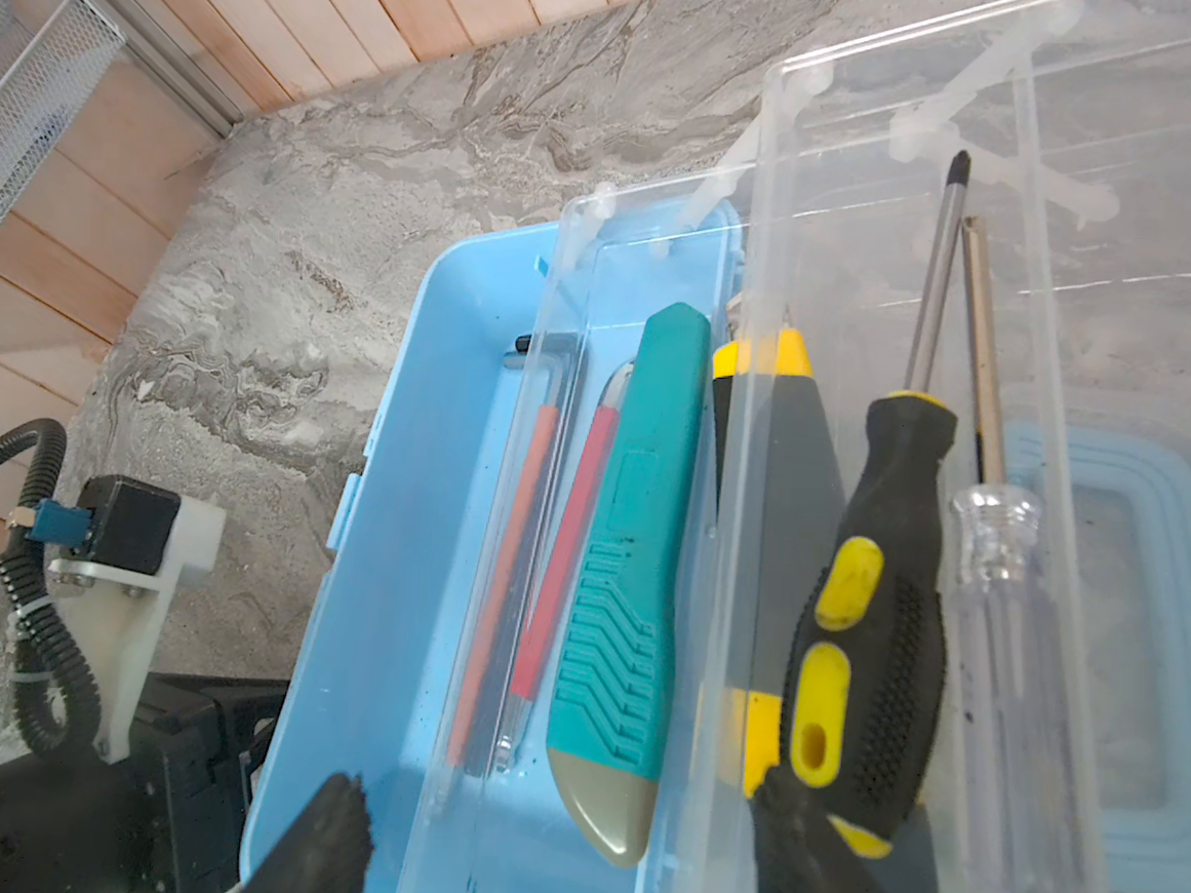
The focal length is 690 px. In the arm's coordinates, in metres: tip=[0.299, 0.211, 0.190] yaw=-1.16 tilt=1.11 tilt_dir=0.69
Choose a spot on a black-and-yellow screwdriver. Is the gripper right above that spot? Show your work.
Black-and-yellow screwdriver: at (882, 600)
Spot straight below the gripper: (801, 854)
Offset right in the picture ≈ 0.048 m
Offset up in the picture ≈ 0.033 m
Picture right, in the arm's axes = (cos(yaw), sin(yaw)) = (cos(-1.16), sin(-1.16)) = (0.399, -0.917)
Picture up, in the arm's axes = (-sin(yaw), cos(yaw)) = (0.917, 0.399)
Move = offset right * picture right + offset up * picture up = 0.048 * (0.399, -0.917) + 0.033 * (0.917, 0.399) = (0.049, -0.031) m
New position = tip + move = (0.299, 0.211) + (0.049, -0.031) = (0.348, 0.180) m
Distance to move = sqrt(0.049^2 + (-0.031)^2) = 0.058 m
Lined up (within 0.02 m)? 0.058 >= 0.02, so no
